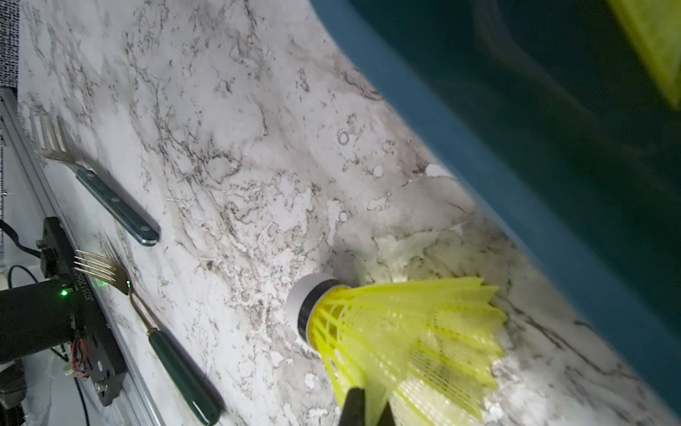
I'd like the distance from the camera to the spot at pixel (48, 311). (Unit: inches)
13.0 inches

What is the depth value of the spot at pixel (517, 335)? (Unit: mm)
101 millimeters

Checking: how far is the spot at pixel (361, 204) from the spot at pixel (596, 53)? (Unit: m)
0.086 meters

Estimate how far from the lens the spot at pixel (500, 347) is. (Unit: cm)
10.3 centimeters

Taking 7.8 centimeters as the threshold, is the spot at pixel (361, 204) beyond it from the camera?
Yes

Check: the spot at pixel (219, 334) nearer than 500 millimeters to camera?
Yes

